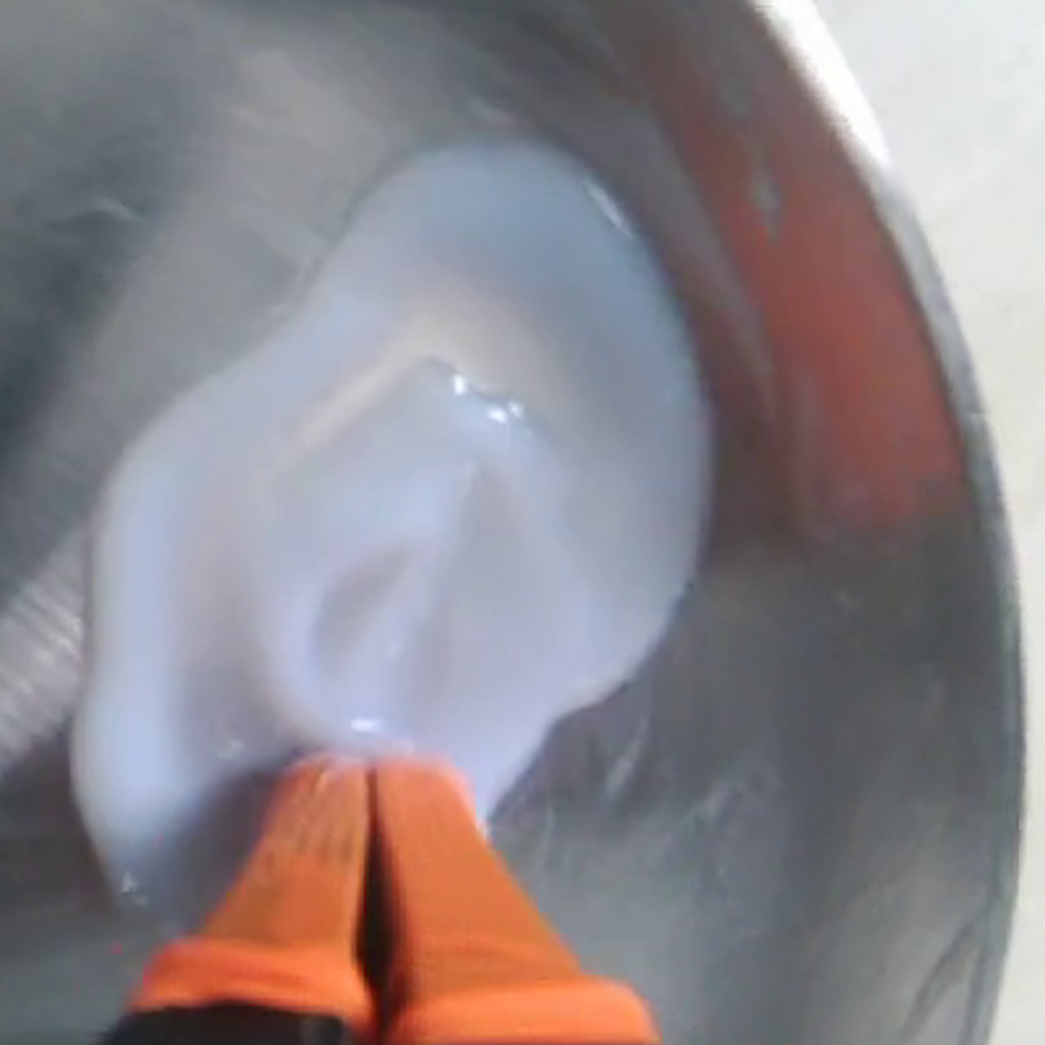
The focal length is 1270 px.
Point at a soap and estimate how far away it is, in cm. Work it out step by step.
Position in the image: (409, 528)
Endpoints: (100, 852), (659, 268)
Size in the image = √((659 - 100)² + (852 - 268)²) = 808 px
Physical size ≈ 7.5 cm
Distance from the camera = focal length · physical size / size in the image = 1270 · 7.5 / 808 = 11.8 cm
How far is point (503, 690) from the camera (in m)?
0.12
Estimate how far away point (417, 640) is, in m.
0.12
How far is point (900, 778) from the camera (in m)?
0.14
